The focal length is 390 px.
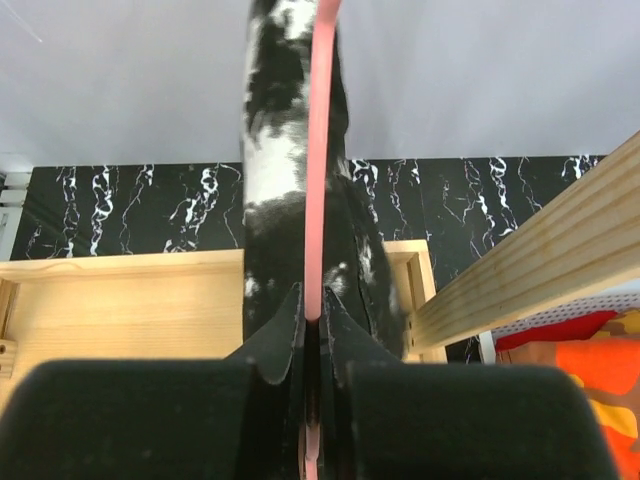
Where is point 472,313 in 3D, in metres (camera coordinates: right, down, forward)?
(0.117, 0.054, 0.301)

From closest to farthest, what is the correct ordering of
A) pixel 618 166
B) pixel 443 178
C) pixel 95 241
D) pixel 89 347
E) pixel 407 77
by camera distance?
1. pixel 618 166
2. pixel 407 77
3. pixel 89 347
4. pixel 95 241
5. pixel 443 178

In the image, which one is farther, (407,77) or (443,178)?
(443,178)

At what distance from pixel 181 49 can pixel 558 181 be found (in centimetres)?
56.6

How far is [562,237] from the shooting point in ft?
0.62

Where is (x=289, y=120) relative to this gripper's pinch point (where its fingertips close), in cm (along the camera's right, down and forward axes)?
(-1.4, -8.2, 5.0)

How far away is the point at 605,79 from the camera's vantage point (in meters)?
0.47

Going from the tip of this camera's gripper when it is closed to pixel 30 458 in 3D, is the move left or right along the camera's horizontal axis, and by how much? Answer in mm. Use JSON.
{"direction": "left", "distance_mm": 20}

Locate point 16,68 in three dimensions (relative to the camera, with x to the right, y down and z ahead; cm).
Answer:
(-32.7, -18.8, 41.4)

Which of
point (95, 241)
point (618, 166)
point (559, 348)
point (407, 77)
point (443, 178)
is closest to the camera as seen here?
point (618, 166)

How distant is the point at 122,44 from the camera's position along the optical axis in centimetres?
39.2

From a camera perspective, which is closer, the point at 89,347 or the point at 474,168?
the point at 89,347

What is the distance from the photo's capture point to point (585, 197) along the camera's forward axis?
0.560 feet

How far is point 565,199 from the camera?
0.18 metres

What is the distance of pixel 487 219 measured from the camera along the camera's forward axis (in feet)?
1.90

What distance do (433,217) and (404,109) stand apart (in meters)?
0.17

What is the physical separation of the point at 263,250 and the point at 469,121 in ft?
1.47

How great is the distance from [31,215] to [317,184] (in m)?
0.62

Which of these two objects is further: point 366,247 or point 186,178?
point 186,178

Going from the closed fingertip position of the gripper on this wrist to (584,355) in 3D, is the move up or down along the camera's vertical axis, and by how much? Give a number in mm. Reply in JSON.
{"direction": "down", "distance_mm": 87}

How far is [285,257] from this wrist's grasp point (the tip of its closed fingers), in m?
0.04

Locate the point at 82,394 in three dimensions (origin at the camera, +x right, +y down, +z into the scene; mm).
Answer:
(-20, 13, 33)

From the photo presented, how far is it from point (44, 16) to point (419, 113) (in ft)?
1.37

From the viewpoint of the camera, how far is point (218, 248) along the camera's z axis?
0.55m

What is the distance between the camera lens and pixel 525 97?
490 mm

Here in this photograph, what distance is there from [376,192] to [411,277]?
0.14m

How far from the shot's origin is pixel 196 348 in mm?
496
